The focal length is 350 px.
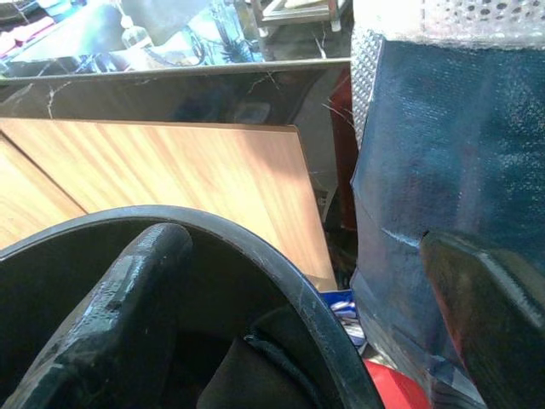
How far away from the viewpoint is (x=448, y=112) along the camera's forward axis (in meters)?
0.249

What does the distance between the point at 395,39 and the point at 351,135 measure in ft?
0.672

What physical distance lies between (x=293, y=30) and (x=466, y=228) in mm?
323

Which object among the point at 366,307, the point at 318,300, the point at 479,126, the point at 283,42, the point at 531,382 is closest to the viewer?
the point at 531,382

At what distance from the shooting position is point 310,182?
58.4 centimetres

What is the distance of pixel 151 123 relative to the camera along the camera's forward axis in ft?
2.084

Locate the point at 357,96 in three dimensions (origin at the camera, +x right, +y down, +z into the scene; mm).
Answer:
(84, -110, 357)

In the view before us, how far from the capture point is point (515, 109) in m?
0.206

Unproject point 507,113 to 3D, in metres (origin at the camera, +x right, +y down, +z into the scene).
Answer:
(0.141, -0.055, 0.211)

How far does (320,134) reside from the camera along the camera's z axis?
0.474m

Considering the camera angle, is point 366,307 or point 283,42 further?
point 366,307

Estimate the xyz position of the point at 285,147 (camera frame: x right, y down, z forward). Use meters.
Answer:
(0.015, -0.085, 0.532)

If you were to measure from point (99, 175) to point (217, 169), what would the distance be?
1.317 feet

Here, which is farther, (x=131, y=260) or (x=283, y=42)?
(x=283, y=42)

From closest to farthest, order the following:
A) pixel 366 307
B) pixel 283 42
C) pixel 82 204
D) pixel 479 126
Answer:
pixel 479 126 → pixel 283 42 → pixel 366 307 → pixel 82 204

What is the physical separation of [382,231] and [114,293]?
0.372m

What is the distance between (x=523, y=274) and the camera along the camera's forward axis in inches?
2.65

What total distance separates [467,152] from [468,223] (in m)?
0.061

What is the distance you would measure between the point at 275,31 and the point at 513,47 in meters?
0.336

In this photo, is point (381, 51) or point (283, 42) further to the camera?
point (283, 42)

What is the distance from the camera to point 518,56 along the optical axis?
19.0cm

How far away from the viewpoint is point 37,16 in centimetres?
97.6

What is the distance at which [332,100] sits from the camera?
414 millimetres
